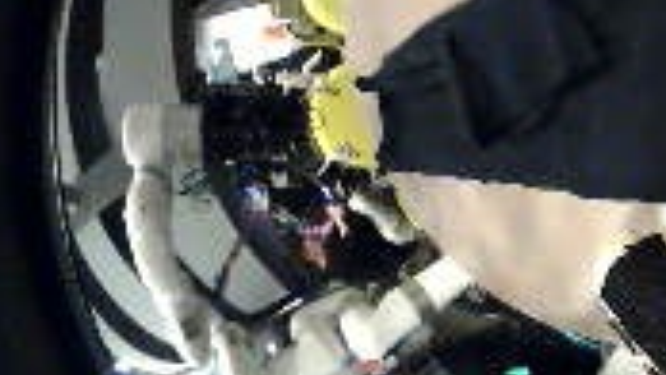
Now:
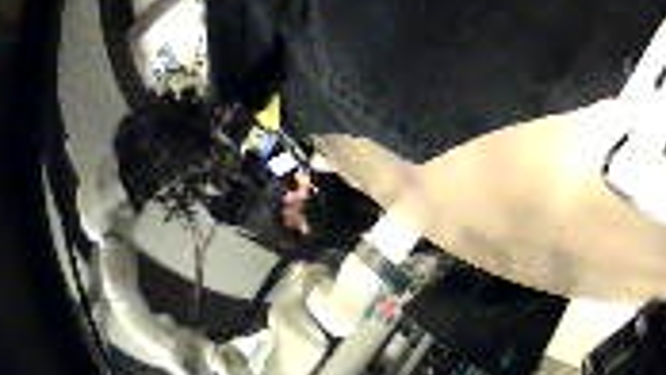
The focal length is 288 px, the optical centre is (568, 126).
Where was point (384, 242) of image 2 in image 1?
[433, 287]
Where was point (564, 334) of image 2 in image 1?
out of view
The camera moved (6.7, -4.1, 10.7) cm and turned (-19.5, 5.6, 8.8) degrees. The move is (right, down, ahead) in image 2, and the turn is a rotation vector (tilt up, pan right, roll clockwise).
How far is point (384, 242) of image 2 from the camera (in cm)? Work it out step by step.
Match in image 1: (433, 287)
Lens distortion: too large to triangulate
Estimated depth ≈ 50.1 cm
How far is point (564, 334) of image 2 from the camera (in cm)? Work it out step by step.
Match in image 1: out of view, so can't triangulate
Estimated depth ≈ 33.0 cm
